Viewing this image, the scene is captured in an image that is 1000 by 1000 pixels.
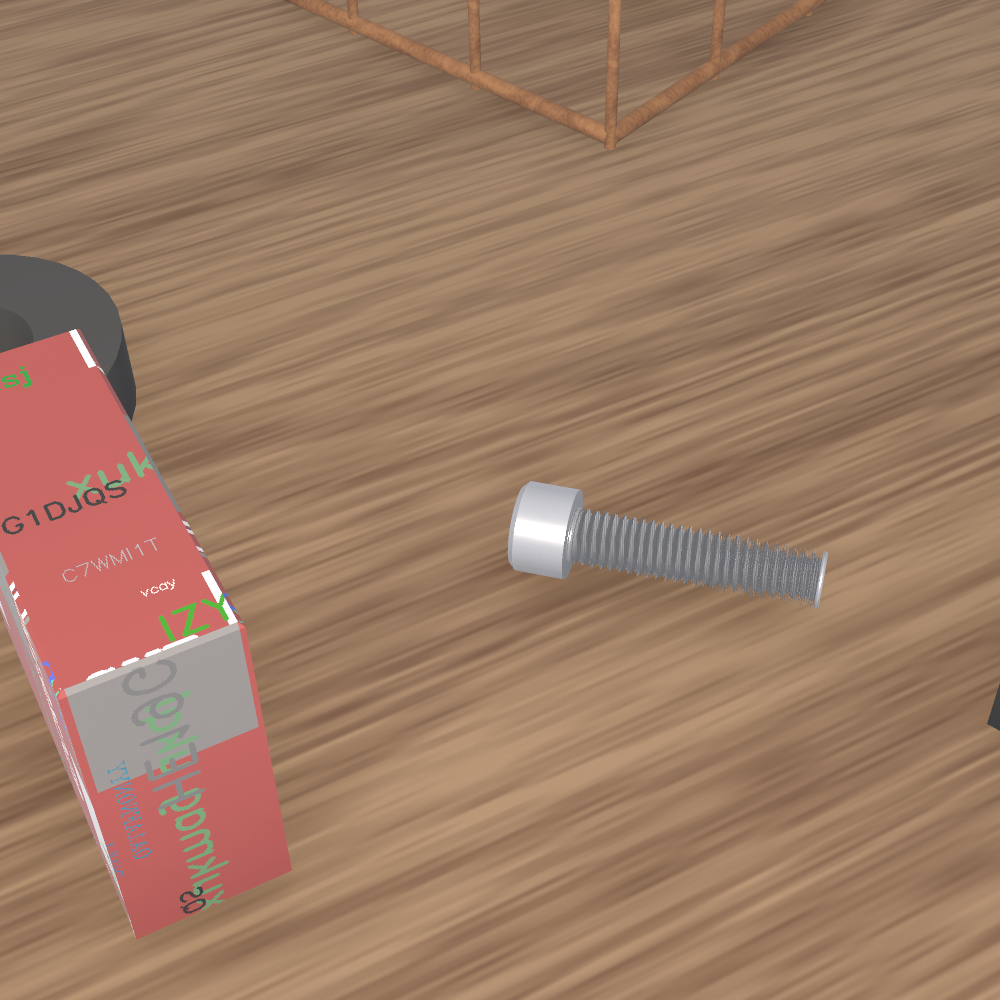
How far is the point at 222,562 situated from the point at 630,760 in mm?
97

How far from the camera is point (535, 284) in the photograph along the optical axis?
40.9 centimetres

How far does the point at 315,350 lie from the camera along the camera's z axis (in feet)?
1.287

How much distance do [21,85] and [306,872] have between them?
11.38 inches

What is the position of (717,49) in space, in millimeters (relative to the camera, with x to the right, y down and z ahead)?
(62, -129, 471)

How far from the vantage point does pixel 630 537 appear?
328mm

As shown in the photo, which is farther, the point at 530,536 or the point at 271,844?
the point at 530,536

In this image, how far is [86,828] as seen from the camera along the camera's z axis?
0.972ft

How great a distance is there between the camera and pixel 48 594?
0.247 meters

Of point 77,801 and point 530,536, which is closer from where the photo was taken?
point 77,801

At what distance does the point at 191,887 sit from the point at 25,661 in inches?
2.13

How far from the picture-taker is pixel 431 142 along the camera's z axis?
0.456m

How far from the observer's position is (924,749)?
0.306m

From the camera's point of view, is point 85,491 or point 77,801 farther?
point 77,801

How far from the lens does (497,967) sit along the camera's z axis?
0.275 metres

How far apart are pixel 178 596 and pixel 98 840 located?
5.9cm

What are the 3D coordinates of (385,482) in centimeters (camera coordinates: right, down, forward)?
(-2.5, -0.4, 35.9)
